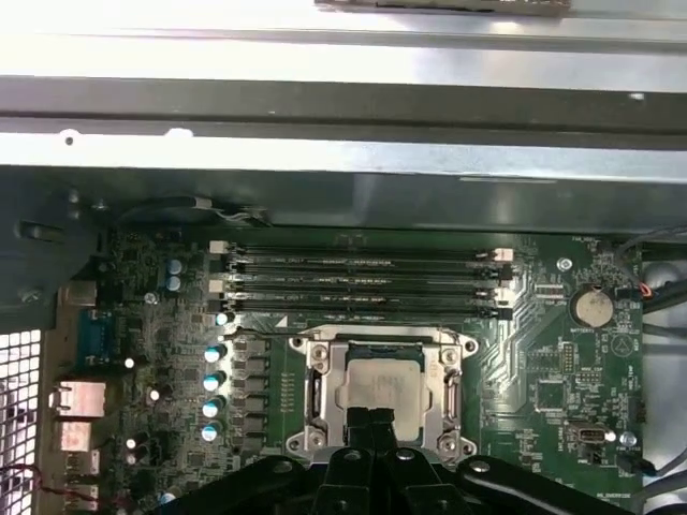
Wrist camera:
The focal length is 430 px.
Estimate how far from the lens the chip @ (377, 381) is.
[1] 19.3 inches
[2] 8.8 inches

2

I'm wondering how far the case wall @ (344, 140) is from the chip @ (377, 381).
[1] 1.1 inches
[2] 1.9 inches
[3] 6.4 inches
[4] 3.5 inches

3

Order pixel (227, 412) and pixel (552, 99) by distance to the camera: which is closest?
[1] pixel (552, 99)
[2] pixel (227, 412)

1

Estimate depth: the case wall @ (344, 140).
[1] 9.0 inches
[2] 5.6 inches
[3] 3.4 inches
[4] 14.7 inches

3

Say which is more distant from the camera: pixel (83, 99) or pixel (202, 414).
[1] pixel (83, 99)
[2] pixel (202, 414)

2

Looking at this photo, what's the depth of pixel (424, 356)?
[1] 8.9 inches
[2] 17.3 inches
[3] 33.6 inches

1

